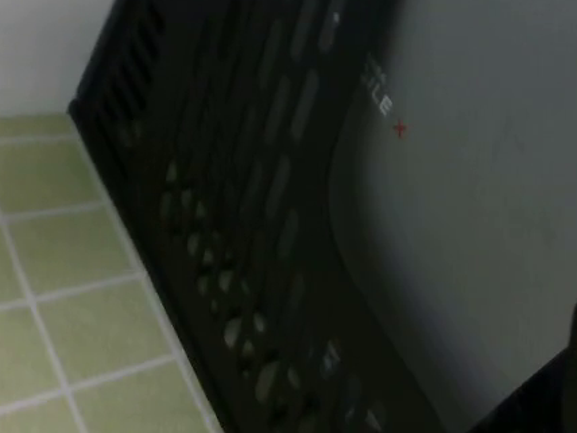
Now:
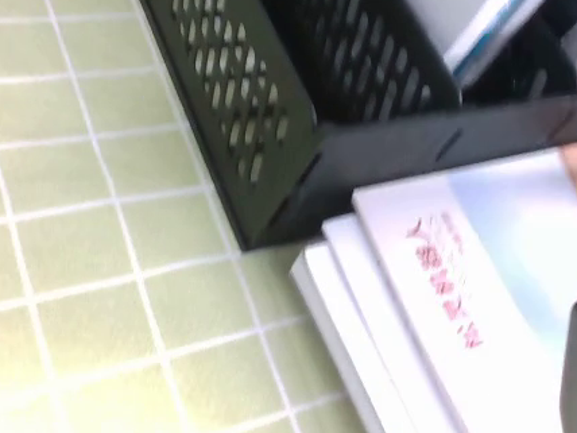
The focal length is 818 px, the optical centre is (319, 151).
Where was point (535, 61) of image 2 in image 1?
out of view
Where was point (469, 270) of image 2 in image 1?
out of view
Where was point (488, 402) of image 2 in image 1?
out of view
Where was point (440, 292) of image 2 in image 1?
out of view
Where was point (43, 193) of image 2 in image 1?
out of view
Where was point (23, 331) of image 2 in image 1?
out of view
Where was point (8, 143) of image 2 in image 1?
out of view
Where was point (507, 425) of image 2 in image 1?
out of view
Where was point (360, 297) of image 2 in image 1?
out of view
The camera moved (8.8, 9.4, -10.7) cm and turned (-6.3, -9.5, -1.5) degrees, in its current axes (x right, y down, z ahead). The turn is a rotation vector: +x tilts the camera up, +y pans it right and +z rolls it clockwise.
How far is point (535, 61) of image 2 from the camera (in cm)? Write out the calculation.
Match in image 1: out of view, so can't triangulate
Depth by eye ~ 45.0 cm
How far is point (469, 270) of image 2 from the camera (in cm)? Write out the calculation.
Match in image 1: out of view, so can't triangulate
Depth by eye ~ 39.5 cm
